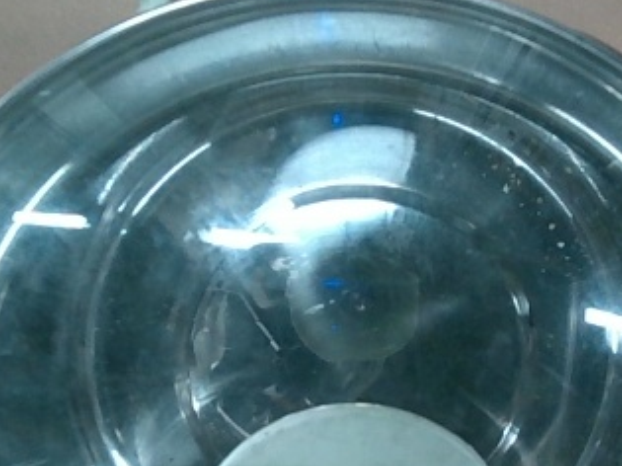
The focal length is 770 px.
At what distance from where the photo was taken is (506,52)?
0.17 m

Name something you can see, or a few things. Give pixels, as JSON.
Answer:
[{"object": "glass lid", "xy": [358, 273]}]

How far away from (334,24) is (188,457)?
0.441 ft

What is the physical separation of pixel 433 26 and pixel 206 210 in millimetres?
80

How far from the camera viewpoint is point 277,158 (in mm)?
208

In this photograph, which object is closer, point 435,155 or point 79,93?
point 79,93

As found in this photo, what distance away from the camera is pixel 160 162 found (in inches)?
7.93

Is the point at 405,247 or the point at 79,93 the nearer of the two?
the point at 79,93

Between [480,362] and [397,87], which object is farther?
[480,362]

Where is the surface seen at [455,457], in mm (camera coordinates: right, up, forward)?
(30, -47, 155)

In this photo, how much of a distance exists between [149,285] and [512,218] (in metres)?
0.10

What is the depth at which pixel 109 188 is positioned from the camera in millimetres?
199

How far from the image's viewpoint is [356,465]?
0.515 feet

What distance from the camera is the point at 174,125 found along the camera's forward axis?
0.19 m

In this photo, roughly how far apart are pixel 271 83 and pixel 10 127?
59mm

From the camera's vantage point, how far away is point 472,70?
177 millimetres

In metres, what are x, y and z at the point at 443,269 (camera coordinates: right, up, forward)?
(0.037, -0.010, 0.212)

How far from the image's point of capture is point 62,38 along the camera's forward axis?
12.27 inches
